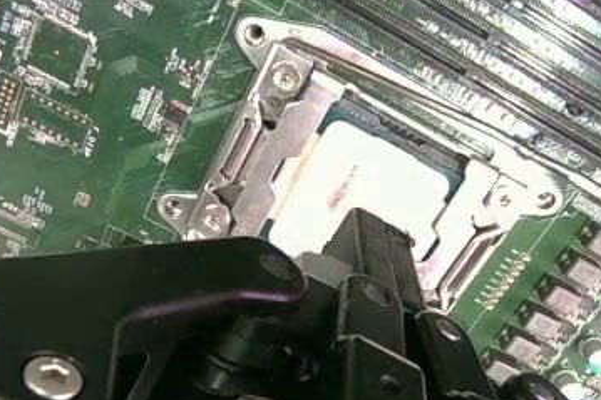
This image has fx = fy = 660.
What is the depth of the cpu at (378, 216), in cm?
19.3
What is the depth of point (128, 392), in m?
0.093
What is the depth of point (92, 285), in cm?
8.6
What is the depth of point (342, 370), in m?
0.091
